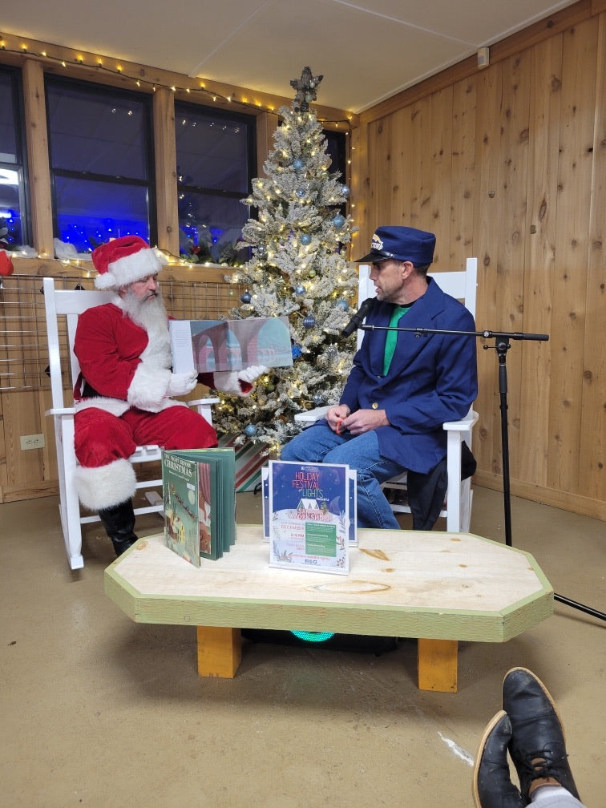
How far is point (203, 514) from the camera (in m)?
1.490
